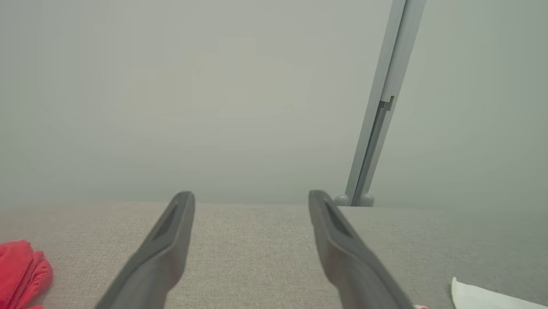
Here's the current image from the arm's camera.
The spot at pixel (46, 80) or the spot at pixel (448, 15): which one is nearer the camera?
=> spot at pixel (46, 80)
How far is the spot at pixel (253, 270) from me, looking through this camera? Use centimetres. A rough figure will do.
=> 29
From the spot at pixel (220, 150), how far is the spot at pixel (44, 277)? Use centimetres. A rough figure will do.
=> 45
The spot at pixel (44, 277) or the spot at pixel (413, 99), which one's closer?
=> spot at pixel (44, 277)
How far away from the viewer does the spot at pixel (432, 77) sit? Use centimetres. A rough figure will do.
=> 69
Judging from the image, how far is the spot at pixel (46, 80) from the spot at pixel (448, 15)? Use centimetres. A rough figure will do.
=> 83
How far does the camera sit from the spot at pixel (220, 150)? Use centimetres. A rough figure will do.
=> 66
